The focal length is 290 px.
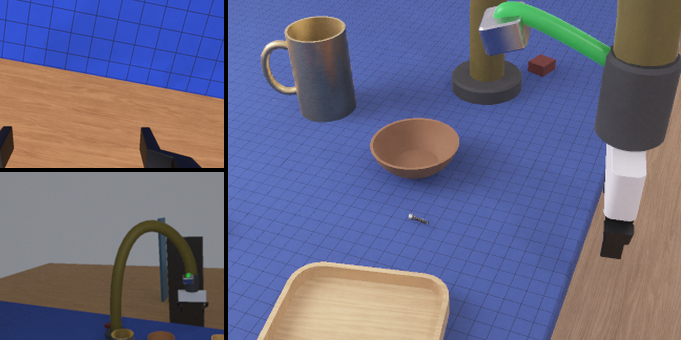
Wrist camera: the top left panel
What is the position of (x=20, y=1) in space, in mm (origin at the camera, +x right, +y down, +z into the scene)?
(-62, -56, 189)

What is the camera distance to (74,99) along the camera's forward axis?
1.044 m

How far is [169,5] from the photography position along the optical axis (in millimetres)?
195

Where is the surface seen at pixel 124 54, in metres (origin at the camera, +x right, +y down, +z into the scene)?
(0.009, -0.021, 0.206)

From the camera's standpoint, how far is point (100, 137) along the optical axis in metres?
1.104

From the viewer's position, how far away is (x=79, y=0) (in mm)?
191

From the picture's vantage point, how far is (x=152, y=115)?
1.081 m

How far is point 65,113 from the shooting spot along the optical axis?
3.484 feet

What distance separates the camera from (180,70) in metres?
0.212

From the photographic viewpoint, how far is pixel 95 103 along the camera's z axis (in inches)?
41.49

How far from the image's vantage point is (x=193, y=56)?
0.209 metres
